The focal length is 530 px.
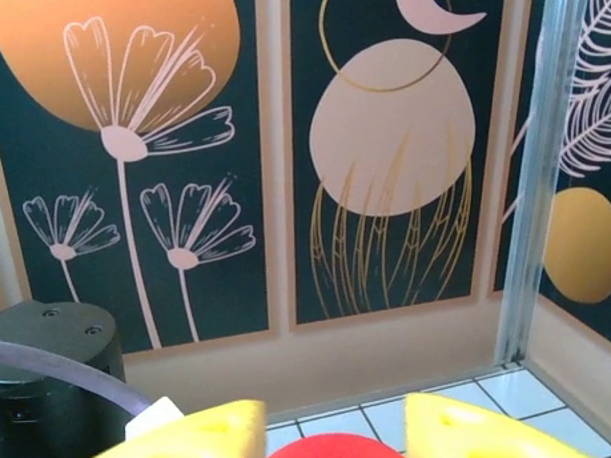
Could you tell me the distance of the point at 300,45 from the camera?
26.05 inches

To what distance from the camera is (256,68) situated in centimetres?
65.7

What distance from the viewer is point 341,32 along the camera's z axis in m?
0.67

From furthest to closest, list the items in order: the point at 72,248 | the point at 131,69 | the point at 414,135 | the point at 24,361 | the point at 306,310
the point at 306,310, the point at 414,135, the point at 72,248, the point at 131,69, the point at 24,361

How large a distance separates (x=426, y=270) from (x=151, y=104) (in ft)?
1.59

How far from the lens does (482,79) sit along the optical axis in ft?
2.46

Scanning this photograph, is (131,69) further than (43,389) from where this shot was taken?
Yes

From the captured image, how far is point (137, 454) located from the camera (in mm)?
70

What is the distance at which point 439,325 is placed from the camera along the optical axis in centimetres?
88.7

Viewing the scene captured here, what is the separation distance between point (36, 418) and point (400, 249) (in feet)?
2.18

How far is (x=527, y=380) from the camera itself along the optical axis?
841mm

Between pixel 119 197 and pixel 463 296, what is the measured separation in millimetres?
568

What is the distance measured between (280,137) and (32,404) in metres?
0.54

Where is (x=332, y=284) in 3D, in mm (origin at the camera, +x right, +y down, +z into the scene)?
(41, 84, 802)

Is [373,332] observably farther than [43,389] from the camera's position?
Yes

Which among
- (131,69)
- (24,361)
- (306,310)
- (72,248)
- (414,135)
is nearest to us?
(24,361)

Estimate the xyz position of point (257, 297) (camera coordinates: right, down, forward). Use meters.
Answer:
(-0.070, 0.100, 0.773)

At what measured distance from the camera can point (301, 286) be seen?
31.02 inches

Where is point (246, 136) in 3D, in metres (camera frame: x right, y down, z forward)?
(-0.075, -0.120, 0.684)

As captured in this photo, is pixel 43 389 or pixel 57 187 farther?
pixel 57 187

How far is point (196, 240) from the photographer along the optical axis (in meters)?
0.71

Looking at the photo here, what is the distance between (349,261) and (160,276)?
0.28 meters

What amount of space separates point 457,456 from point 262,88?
25.13 inches
